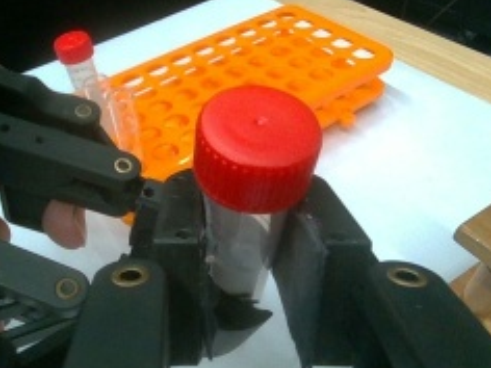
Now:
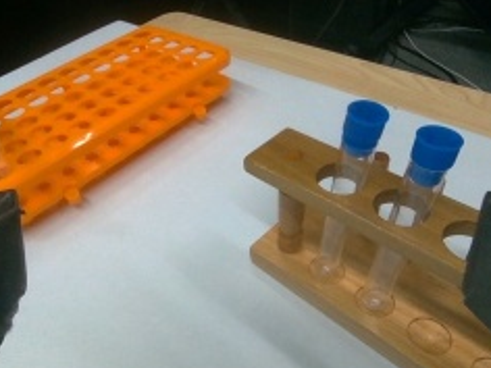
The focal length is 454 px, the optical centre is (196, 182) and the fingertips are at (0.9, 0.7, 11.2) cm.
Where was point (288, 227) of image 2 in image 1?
[481, 304]
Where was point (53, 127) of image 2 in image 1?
[189, 119]
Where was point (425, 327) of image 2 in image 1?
out of view
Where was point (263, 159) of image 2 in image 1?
[484, 232]
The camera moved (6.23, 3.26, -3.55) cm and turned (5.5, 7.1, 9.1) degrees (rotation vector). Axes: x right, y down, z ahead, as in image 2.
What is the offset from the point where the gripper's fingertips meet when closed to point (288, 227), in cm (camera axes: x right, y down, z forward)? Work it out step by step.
Match in image 1: (481, 304)
Lens distortion: small
With the camera's turn undone = (481, 304) rotated by (-5.5, -7.1, -9.1) degrees = (432, 301)
Shift in x = 432 − 288 = 144 px
Pixels from centre = 432 − 196 = 236 px
Depth = (focal length × move right − pixels from centre × move ahead) / shift = (454 × 6.23 − 236 × (-3.55)) / 144 = (2828.42 − (-837.8)) / 144 = 3666.22 / 144 = 25.5 cm
Right of the camera = (x − centre x) × depth / focal length = (288 − 196) × 25.5 / 454 = 5.2 cm
Down from the camera = (y − centre y) × depth / focal length = (227 − 182) × 25.5 / 454 = 2.5 cm
Offset = (right, down, depth) − fingertips = (5.2, 2.5, 25.5) − (0.9, 0.7, 11.2) = (4.3, 1.8, 14.3) cm
Between the fingers? no
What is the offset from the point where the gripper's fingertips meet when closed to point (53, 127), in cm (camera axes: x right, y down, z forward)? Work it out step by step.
Match in image 1: (189, 119)
Lens distortion: small
With the camera's turn undone = (189, 119) rotated by (-5.5, -7.1, -9.1) degrees = (126, 169)
Shift in x = 126 − 53 = 73 px
Pixels from centre = 126 − 196 = -70 px
Depth = (focal length × move right − pixels from centre × move ahead) / shift = (454 × 6.23 − (-70) × (-3.55)) / 73 = (2828.42 − 248.5) / 73 = 2579.92 / 73 = 35.3 cm
Right of the camera = (x − centre x) × depth / focal length = (53 − 196) × 35.3 / 454 = -11.1 cm
Down from the camera = (y − centre y) × depth / focal length = (127 − 182) × 35.3 / 454 = -4.3 cm
Offset = (right, down, depth) − fingertips = (-11.1, -4.3, 35.3) − (0.9, 0.7, 11.2) = (-12.0, -5.0, 24.1) cm
Between the fingers? no
